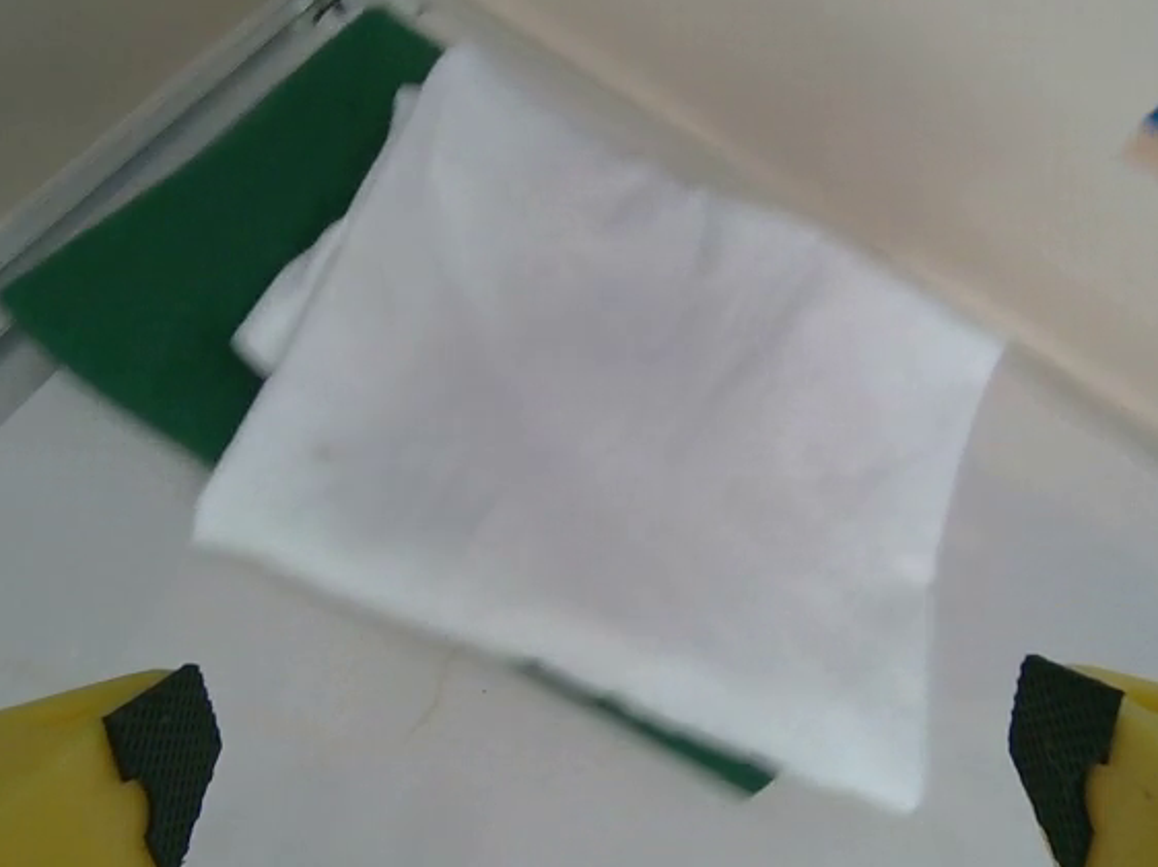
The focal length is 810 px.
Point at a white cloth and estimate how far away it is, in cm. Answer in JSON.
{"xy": [596, 421], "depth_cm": 31.1}
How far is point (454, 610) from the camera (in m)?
0.267
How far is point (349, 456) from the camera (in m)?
0.277
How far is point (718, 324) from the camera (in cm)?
34.4
